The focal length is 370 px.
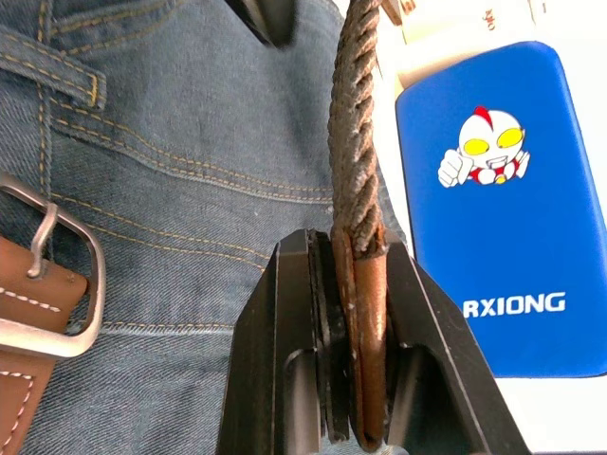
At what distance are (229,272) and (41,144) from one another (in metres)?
0.09

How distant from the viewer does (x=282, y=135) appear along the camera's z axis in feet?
0.78

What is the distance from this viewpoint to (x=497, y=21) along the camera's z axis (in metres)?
0.50

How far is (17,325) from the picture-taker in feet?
0.31

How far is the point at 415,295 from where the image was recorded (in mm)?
64

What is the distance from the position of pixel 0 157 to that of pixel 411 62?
566 mm

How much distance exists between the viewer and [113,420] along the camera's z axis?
124 millimetres

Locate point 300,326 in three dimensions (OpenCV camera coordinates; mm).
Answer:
(-1, 16, 58)

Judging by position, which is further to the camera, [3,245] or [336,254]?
[3,245]

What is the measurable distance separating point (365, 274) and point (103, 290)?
10.2cm

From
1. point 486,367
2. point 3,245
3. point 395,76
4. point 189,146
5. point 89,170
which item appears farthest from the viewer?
point 395,76

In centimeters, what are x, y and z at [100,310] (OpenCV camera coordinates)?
(-6.7, 2.9, 12.1)

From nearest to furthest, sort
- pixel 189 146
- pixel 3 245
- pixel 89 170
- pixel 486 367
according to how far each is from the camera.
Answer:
pixel 486 367 → pixel 3 245 → pixel 89 170 → pixel 189 146

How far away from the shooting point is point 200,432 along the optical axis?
15.1 cm

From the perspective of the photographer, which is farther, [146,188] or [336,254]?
[146,188]

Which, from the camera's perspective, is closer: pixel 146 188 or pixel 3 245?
pixel 3 245

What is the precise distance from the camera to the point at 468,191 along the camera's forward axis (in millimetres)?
439

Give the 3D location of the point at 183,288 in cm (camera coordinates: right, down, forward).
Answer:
(-5.1, 2.8, 15.7)

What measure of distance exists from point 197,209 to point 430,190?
358mm

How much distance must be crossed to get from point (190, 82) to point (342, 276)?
15.8cm

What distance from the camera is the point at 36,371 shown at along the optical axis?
103mm

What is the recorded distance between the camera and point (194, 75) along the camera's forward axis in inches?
7.42

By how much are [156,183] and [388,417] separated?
0.13 m
